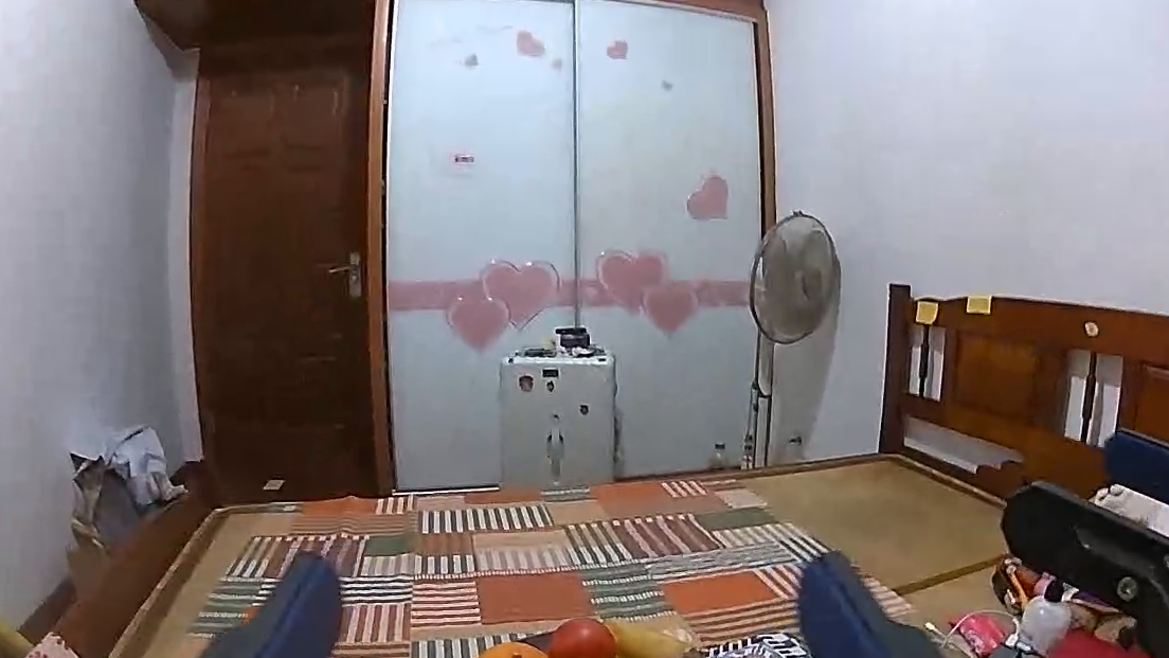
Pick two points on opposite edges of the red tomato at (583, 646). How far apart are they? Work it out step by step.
True span ≈ 5.3 cm
Edge pixels: (544, 651), (616, 642)
Apparent span = √((616 - 544)² + (651 - 642)²) = 73 px
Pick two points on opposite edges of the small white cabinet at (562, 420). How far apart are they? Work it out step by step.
True span ≈ 36.0 cm
Edge pixels: (501, 420), (615, 420)
Apparent span = 615 - 501 = 114 px
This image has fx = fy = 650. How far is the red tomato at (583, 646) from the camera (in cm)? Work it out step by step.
Distance = focal length · true span / apparent span = 650 · 5.3 / 73 = 47.2 cm
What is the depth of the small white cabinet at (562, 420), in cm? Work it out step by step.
Distance = focal length · true span / apparent span = 650 · 36.0 / 114 = 205.3 cm
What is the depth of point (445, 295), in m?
2.294
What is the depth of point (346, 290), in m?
2.751
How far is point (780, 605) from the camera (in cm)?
99.0
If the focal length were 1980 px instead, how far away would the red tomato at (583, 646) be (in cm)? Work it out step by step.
Distance = focal length · true span / apparent span = 1980 · 5.3 / 73 = 143.8 cm
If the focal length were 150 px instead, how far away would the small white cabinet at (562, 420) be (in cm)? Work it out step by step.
Distance = focal length · true span / apparent span = 150 · 36.0 / 114 = 47.4 cm
